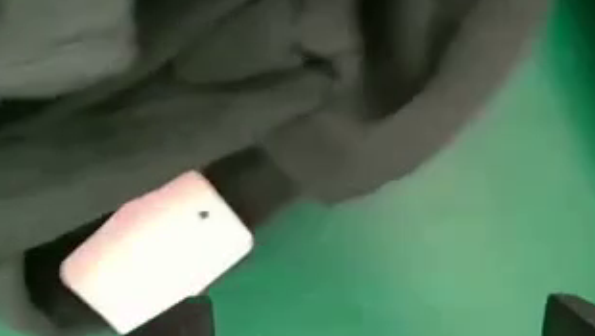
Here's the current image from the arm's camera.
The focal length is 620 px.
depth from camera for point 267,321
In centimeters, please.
about 20.4 centimeters

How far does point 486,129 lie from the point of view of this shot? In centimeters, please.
about 21.5 centimeters

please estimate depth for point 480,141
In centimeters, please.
about 21.4 centimeters

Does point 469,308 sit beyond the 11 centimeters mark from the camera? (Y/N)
Y

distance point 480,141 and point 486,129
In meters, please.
about 0.005 meters

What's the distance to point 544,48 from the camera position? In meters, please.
about 0.218 meters

